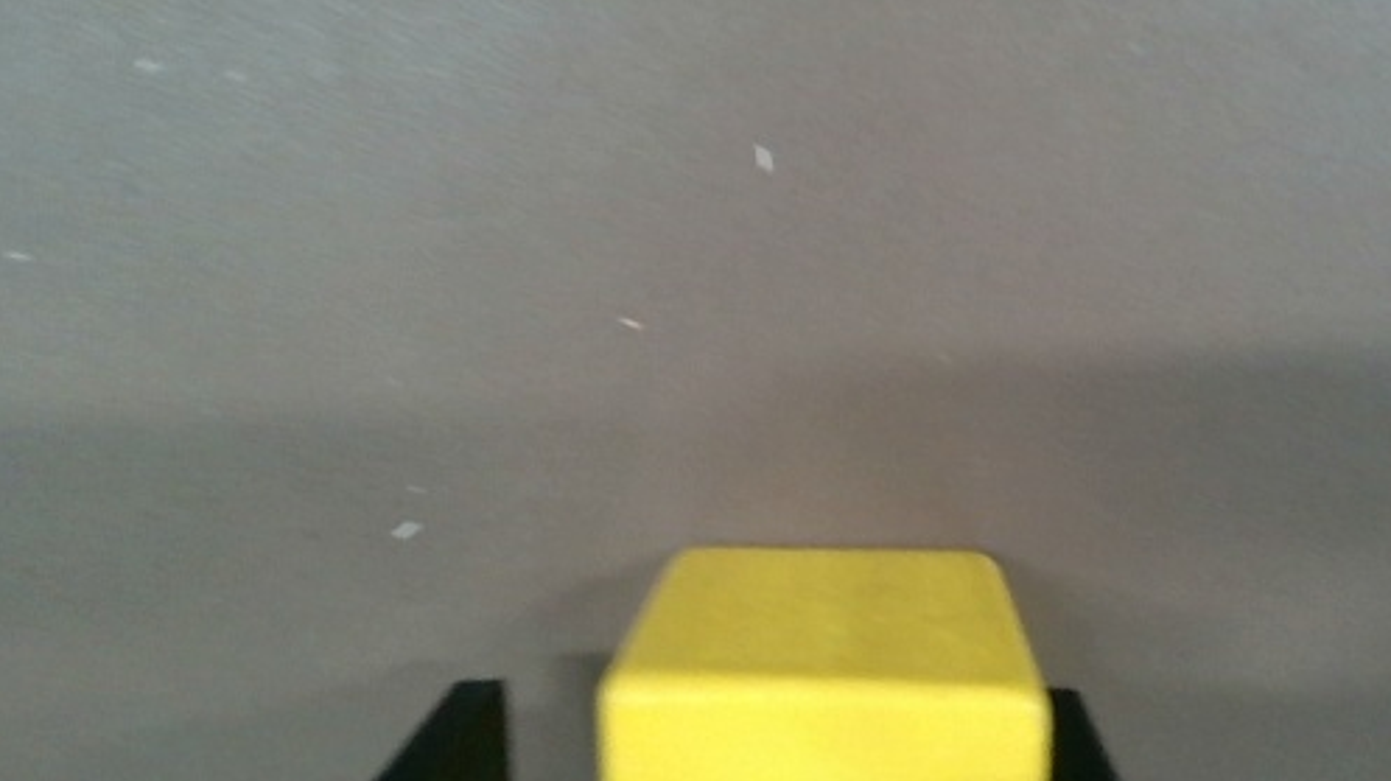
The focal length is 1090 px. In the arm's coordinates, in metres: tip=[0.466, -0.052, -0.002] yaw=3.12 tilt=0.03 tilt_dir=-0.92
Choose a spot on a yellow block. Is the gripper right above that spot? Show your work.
Yellow block: at (824, 723)
Spot straight below the gripper: (775, 731)
Error right in the image: about 0.010 m
Error up in the image: about 0.022 m
Image right, in the arm's axes = (cos(yaw), sin(yaw)) = (cos(3.12), sin(3.12)) = (-1.000, 0.022)
Image up, in the arm's axes = (-sin(yaw), cos(yaw)) = (-0.022, -1.000)
Move = error right * image right + error up * image up = 0.010 * (-1.000, 0.022) + 0.022 * (-0.022, -1.000) = (-0.010, -0.022) m
New position = tip + move = (0.466, -0.052) + (-0.010, -0.022) = (0.456, -0.074) m
Distance to move = sqrt((-0.010)^2 + (-0.022)^2) = 0.024 m
Lined up (within 0.02 m)? 0.024 >= 0.02, so no
